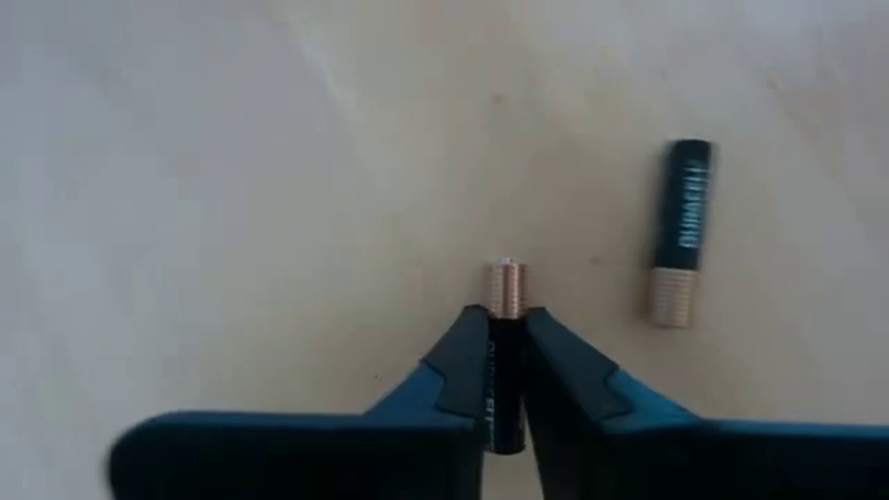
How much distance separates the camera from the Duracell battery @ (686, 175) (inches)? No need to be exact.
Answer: 4 inches
